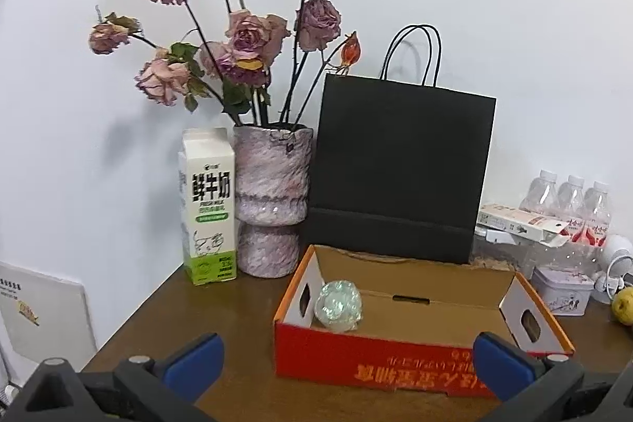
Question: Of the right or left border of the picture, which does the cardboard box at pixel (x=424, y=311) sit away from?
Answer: left

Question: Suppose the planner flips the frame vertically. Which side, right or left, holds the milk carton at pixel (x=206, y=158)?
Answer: left

